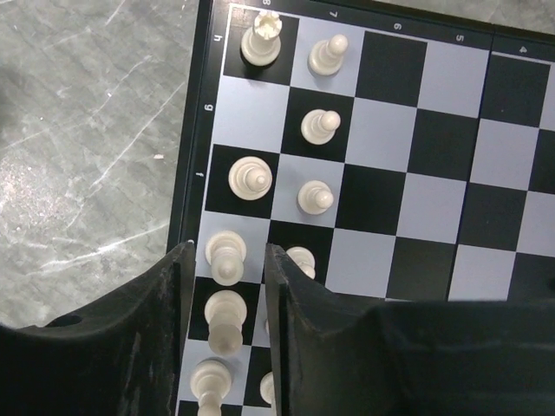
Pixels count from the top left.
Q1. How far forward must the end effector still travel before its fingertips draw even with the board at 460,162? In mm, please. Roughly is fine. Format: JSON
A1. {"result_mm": 54}

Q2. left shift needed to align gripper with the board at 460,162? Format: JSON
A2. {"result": false}

